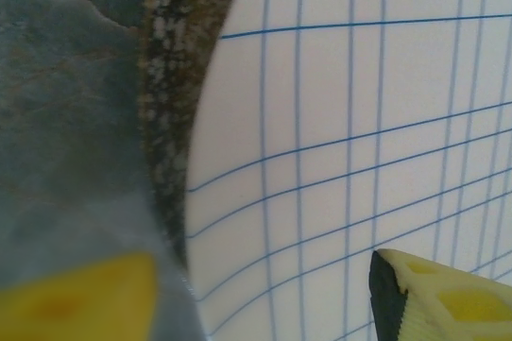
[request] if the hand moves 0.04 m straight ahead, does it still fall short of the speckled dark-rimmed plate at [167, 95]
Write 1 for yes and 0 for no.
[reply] 0
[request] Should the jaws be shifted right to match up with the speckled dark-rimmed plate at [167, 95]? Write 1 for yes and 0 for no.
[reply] 0
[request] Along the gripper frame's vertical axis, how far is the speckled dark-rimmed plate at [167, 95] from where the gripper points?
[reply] up: 0.04 m
